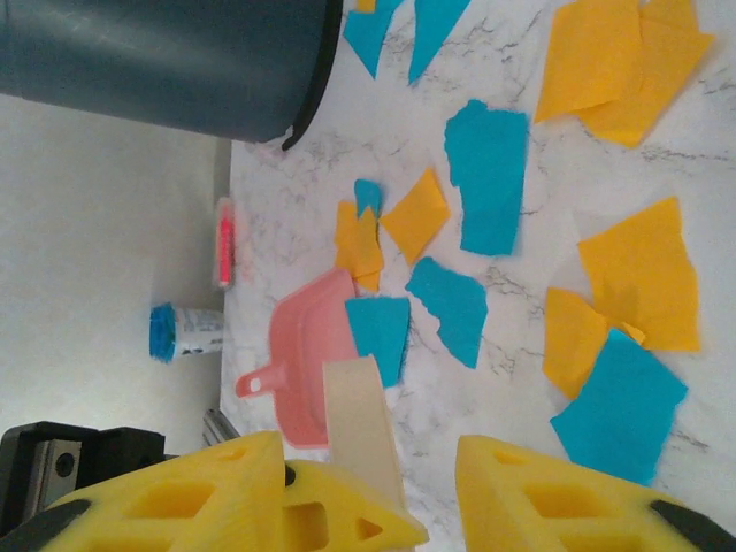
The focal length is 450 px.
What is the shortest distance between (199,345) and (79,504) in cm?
67.8

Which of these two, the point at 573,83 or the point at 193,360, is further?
the point at 193,360

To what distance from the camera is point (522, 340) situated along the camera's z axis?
0.760 ft

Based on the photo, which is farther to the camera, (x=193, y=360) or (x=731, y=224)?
(x=193, y=360)

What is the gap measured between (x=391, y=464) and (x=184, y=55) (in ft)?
1.229

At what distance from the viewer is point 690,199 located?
0.169 m

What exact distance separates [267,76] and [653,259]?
351mm

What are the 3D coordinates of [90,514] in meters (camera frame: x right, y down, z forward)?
(-0.039, 0.033, 0.063)

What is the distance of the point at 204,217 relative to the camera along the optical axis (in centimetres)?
77.1

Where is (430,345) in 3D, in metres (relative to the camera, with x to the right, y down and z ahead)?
(0.041, 0.043, 0.293)

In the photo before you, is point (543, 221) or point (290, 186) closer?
point (543, 221)

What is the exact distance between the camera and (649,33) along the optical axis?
7.16 inches

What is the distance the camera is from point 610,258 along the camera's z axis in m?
0.194

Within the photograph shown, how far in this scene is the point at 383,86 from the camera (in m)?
0.345

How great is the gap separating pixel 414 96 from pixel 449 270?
128 mm

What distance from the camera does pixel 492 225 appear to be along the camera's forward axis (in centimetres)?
25.0

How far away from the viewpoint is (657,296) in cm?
17.7

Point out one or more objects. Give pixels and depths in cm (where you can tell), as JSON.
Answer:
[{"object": "cream handle", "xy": [359, 424]}, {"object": "pink dustpan", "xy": [308, 369], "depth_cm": 43.9}]
